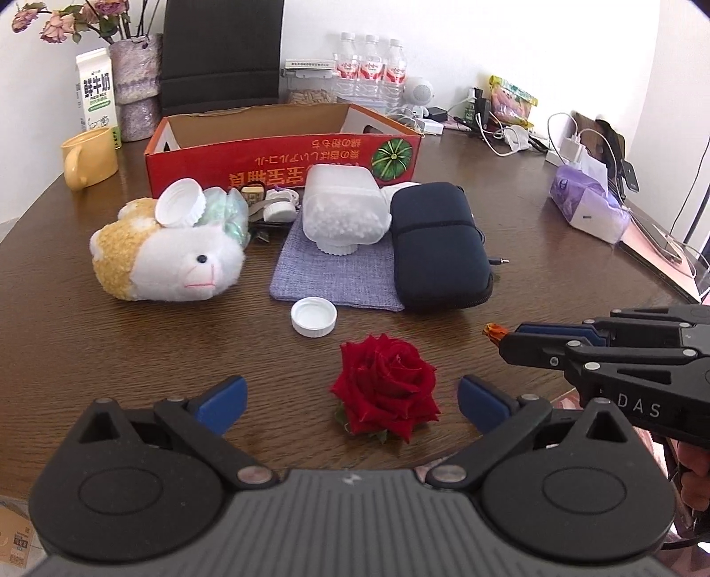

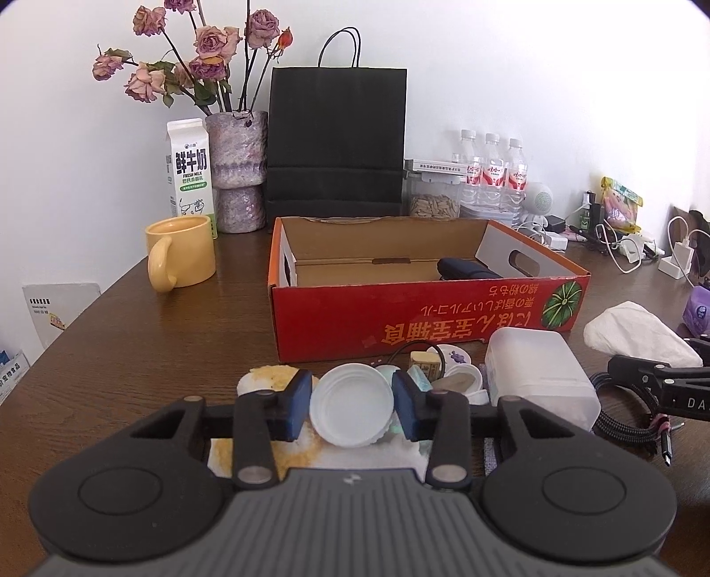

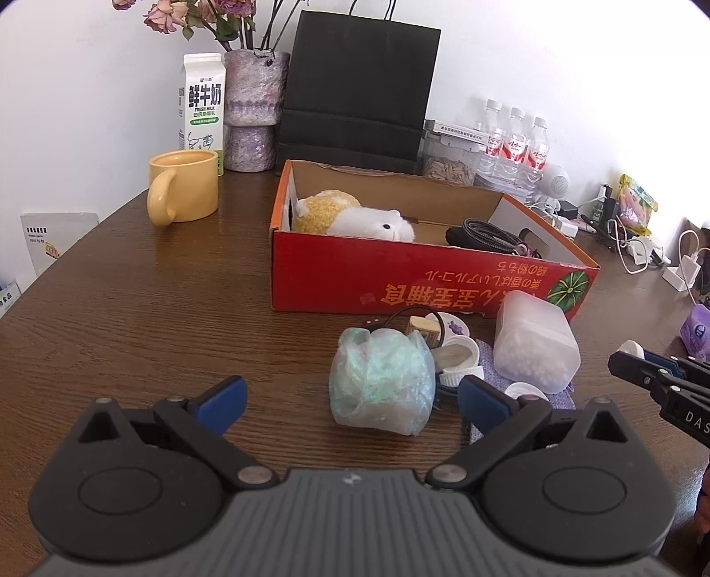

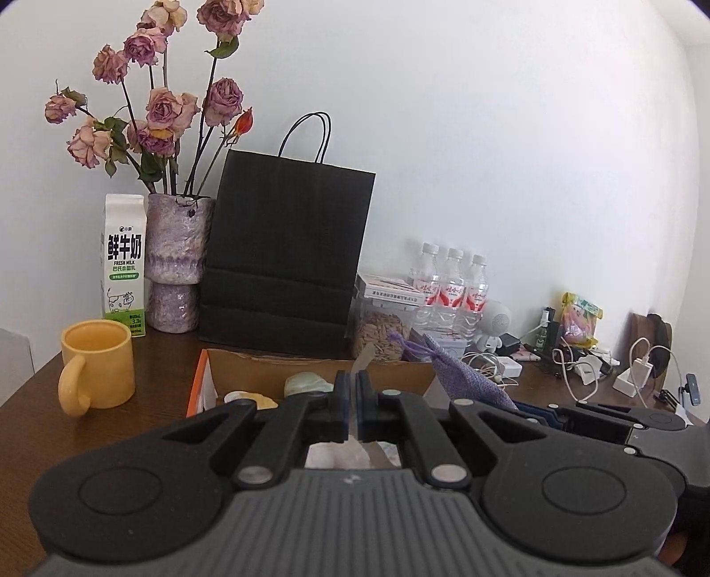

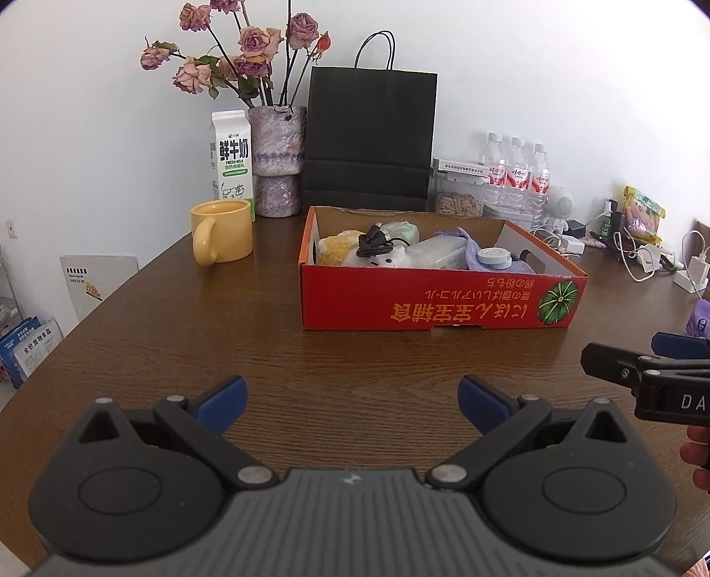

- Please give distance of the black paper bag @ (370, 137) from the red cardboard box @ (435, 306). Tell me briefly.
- That's roughly 0.427 metres.
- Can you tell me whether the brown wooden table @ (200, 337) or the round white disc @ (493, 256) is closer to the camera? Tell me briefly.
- Looks like the brown wooden table.
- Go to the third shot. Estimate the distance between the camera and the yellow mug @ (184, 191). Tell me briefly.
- About 0.347 metres.
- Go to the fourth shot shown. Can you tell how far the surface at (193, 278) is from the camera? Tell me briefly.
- Its depth is about 0.507 metres.
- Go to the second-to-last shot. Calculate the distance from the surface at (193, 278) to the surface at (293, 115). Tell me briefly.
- They're about 0.357 metres apart.
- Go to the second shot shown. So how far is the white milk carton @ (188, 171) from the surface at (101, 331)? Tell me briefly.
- About 0.331 metres apart.
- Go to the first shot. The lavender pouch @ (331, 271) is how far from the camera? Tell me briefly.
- Maybe 0.260 metres.
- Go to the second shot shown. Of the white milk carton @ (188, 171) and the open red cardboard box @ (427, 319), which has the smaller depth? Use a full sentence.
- It looks like the open red cardboard box is nearer.
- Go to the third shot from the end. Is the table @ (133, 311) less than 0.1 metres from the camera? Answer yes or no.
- No.
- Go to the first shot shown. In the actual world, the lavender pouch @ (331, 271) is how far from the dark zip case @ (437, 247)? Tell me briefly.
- It's about 0.085 metres.
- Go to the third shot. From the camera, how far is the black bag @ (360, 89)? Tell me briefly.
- 0.495 metres from the camera.
